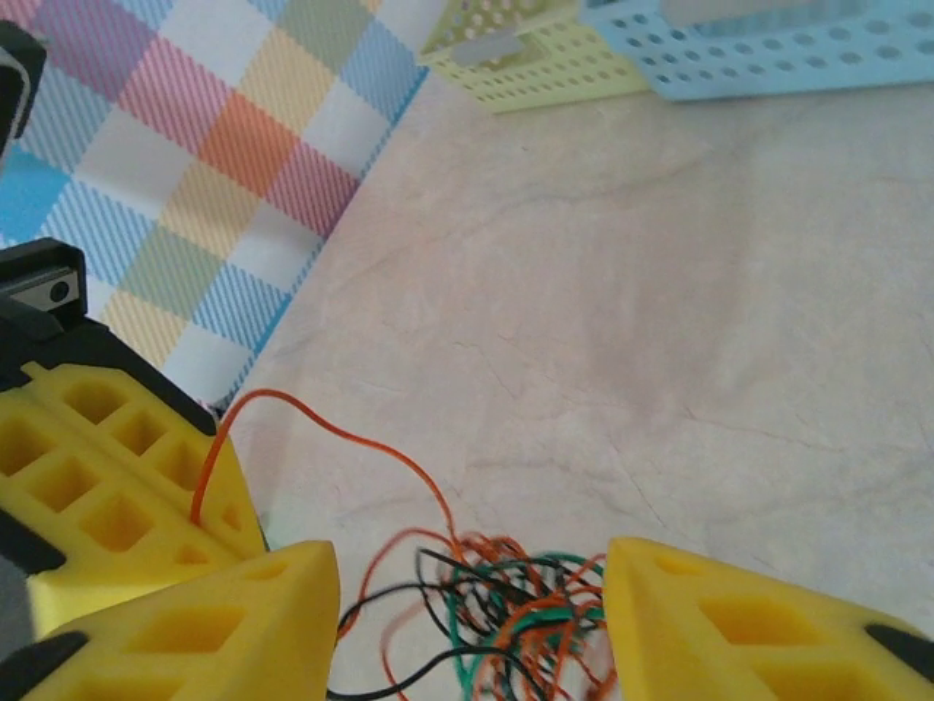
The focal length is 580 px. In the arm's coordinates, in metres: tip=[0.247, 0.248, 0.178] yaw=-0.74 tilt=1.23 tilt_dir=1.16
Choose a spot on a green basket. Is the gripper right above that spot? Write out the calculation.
Green basket: at (520, 54)
Going straight down, the gripper lands at: (805, 678)
Gap right in the image ≈ -0.035 m
Gap up in the image ≈ 0.375 m
Image right, in the arm's axes = (cos(yaw), sin(yaw)) = (cos(-0.74), sin(-0.74)) = (0.738, -0.674)
Image up, in the arm's axes = (-sin(yaw), cos(yaw)) = (0.674, 0.738)
Move = gap right * image right + gap up * image up = -0.035 * (0.738, -0.674) + 0.375 * (0.674, 0.738) = (0.227, 0.300) m
Target = tip + move = (0.247, 0.248) + (0.227, 0.300) = (0.474, 0.548) m
Length of the move = sqrt(0.227^2 + 0.300^2) = 0.376 m
Lined up (within 0.02 m)? 0.376 >= 0.02, so no
